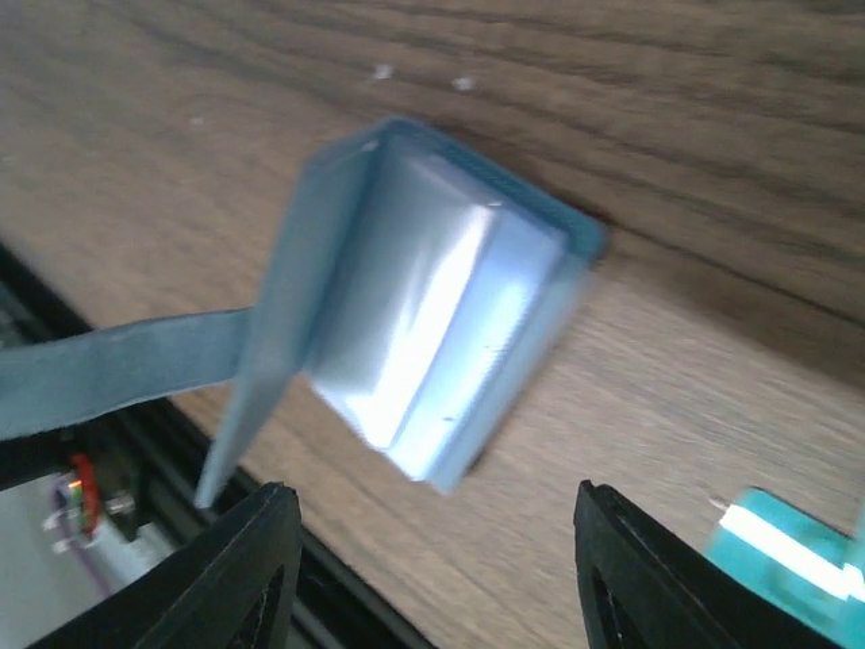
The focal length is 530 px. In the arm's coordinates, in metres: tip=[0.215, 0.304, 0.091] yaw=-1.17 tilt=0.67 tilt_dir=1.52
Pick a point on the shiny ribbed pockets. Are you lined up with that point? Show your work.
Shiny ribbed pockets: at (433, 311)
Where the gripper would land if it went straight down: (588, 405)
Error right in the picture ≈ -0.039 m
Error up in the picture ≈ 0.028 m
Picture right, in the arm's axes = (cos(yaw), sin(yaw)) = (cos(-1.17), sin(-1.17)) = (0.390, -0.921)
Picture up, in the arm's axes = (-sin(yaw), cos(yaw)) = (0.921, 0.390)
Move = error right × picture right + error up × picture up = -0.039 × (0.390, -0.921) + 0.028 × (0.921, 0.390) = (0.011, 0.047) m
New position = tip + move = (0.215, 0.304) + (0.011, 0.047) = (0.226, 0.351) m
Distance to move = √(0.011² + 0.047²) = 0.048 m
Lined up (within 0.02 m)? 0.048 ≥ 0.02, so no
